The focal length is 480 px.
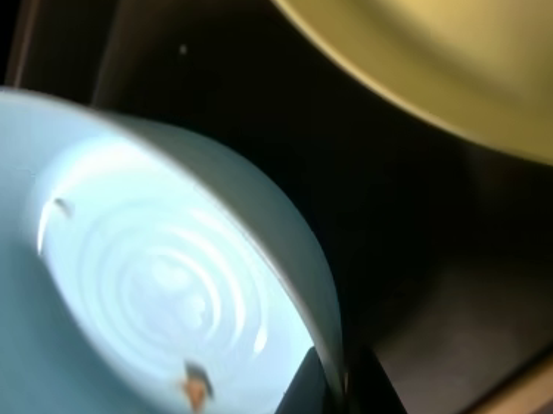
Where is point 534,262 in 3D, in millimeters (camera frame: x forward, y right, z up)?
(102, 58, -13)

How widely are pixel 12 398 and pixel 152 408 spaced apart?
0.036 metres

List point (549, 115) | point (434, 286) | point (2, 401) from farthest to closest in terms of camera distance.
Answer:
point (2, 401)
point (434, 286)
point (549, 115)

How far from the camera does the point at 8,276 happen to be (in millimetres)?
137

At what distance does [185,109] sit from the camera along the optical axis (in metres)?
0.130

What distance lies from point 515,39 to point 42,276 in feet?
0.444

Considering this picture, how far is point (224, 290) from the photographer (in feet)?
0.416

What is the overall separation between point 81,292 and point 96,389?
1.15 inches

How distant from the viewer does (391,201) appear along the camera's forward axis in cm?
11.2

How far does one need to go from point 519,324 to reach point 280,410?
0.068m

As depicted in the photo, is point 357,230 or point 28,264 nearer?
point 357,230

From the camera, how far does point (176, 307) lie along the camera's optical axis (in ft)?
0.439

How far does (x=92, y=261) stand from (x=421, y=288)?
0.292 feet

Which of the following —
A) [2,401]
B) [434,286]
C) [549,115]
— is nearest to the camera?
[549,115]

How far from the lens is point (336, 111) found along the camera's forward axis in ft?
0.372

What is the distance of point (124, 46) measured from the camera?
13.4 centimetres

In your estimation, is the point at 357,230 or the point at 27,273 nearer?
the point at 357,230

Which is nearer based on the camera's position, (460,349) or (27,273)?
(460,349)

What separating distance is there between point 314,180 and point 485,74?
46 millimetres

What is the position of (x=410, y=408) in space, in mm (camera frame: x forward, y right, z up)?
(123, 36, -54)

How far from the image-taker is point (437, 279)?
11.2 cm

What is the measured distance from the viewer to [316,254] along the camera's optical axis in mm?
116

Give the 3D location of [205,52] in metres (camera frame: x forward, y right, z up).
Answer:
(0.124, -0.017, 0.039)
